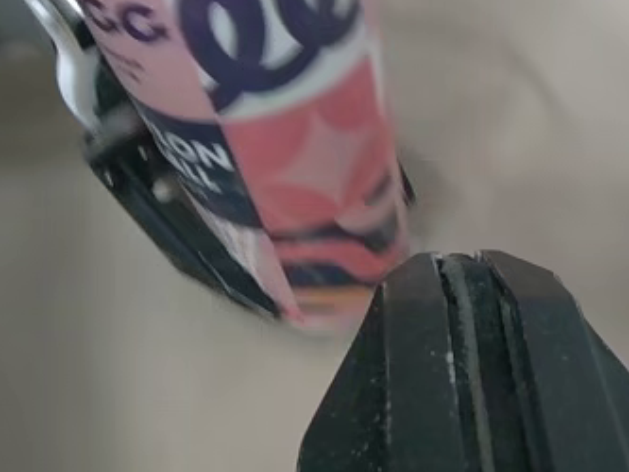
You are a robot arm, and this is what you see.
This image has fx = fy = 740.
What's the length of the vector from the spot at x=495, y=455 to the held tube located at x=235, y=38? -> 0.102 m
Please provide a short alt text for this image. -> Pink can beside a black robotic gripper
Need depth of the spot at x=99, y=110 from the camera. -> 0.226 m
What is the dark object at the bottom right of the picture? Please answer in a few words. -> A black gripper finger
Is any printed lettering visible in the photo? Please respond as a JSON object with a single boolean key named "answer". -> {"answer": true}
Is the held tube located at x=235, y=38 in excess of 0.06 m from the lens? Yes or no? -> yes
